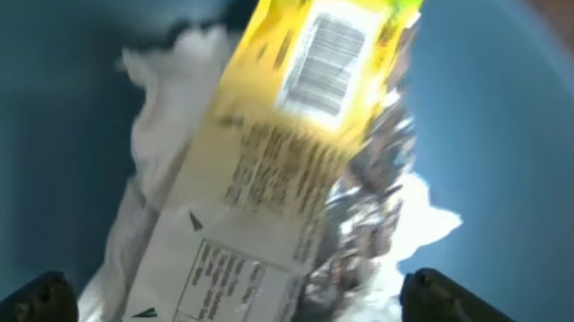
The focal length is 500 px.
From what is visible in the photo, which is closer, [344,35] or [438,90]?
[344,35]

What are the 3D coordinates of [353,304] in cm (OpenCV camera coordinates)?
(1.6, 3.5, 12.9)

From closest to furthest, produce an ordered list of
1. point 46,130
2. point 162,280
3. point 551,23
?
point 162,280, point 46,130, point 551,23

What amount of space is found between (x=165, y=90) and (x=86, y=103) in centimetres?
3.7

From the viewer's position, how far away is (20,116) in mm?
141

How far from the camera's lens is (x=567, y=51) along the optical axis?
0.204 metres

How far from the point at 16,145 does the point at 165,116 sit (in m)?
0.051

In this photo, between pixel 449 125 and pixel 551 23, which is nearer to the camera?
pixel 449 125

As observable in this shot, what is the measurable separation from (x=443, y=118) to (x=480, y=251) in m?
0.042

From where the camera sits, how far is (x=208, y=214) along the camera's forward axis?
117 mm

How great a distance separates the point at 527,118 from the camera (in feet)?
0.478

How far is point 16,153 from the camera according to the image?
143mm

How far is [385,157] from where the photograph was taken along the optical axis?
0.126 meters

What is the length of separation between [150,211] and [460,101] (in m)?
0.098

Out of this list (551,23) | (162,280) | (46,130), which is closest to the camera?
(162,280)

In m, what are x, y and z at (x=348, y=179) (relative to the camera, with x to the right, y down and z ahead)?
(0.015, 0.004, 0.123)

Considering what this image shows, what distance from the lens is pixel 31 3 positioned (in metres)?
0.129

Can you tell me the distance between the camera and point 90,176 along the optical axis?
155 millimetres

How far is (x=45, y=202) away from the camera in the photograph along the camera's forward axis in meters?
0.149

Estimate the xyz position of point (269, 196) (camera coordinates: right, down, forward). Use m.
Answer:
(-0.004, 0.008, 0.119)
